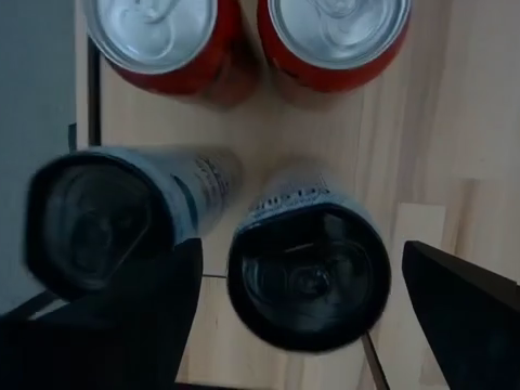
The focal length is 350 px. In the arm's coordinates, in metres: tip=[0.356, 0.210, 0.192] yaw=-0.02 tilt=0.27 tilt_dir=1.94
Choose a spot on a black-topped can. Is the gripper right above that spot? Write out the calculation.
Black-topped can: at (308, 261)
Where the gripper would land: (313, 255)
Offset right in the image: about -0.002 m
Offset up in the image: about -0.003 m
Image right, in the arm's axes = (cos(yaw), sin(yaw)) = (cos(-0.02), sin(-0.02)) = (1.000, -0.020)
Image up, in the arm's axes = (-sin(yaw), cos(yaw)) = (0.020, 1.000)
Move = offset right * image right + offset up * image up = -0.002 * (1.000, -0.020) + (-0.003) * (0.020, 1.000) = (-0.002, -0.003) m
Goal = tip + move = (0.356, 0.210) + (-0.002, -0.003) = (0.354, 0.207) m
Distance to move = sqrt((-0.002)^2 + (-0.003)^2) = 0.004 m
Lined up (within 0.02 m)? 0.004 < 0.02, so yes
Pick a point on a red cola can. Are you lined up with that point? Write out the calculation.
Red cola can: at (333, 39)
Where the gripper would land: (313, 255)
Offset right in the image: about 0.006 m
Offset up in the image: about 0.077 m
Image right, in the arm's axes = (cos(yaw), sin(yaw)) = (cos(-0.02), sin(-0.02)) = (1.000, -0.020)
Image up, in the arm's axes = (-sin(yaw), cos(yaw)) = (0.020, 1.000)
Move = offset right * image right + offset up * image up = 0.006 * (1.000, -0.020) + 0.077 * (0.020, 1.000) = (0.008, 0.077) m
Goal = tip + move = (0.356, 0.210) + (0.008, 0.077) = (0.364, 0.287) m
Distance to move = sqrt(0.008^2 + 0.077^2) = 0.077 m
Lined up (within 0.02 m)? 0.077 >= 0.02, so no
